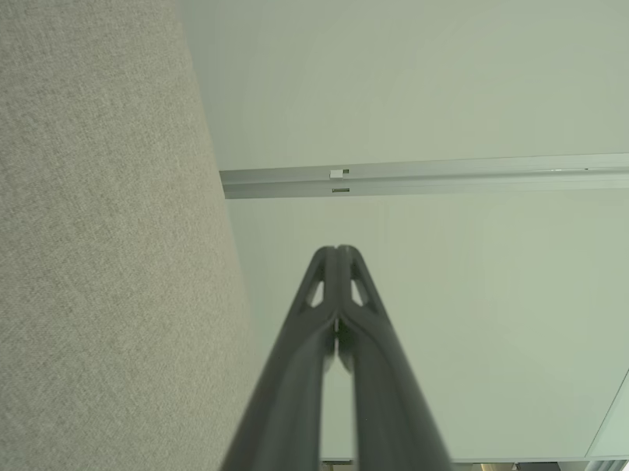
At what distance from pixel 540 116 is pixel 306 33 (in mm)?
411

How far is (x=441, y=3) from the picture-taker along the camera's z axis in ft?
1.859

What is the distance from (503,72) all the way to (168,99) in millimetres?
540

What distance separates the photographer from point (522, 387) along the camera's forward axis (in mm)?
980

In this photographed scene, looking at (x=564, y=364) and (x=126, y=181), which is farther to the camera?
(x=564, y=364)

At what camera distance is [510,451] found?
3.682ft

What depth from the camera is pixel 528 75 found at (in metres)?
0.600

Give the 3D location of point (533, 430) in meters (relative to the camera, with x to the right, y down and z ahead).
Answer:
(0.639, 0.569, 1.070)

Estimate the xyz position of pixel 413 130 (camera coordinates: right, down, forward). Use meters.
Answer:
(0.173, -0.181, 0.660)

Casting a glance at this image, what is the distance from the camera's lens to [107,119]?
0.715 feet

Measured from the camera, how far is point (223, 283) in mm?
392

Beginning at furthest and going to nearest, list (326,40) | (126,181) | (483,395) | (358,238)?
1. (483,395)
2. (358,238)
3. (326,40)
4. (126,181)

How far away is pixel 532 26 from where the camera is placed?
1.864ft

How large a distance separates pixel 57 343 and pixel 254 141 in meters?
0.563

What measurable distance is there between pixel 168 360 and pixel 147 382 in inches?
1.07

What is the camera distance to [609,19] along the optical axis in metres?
0.552

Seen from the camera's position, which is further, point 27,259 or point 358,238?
point 358,238

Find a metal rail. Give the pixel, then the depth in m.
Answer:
(519, 173), 0.685 m
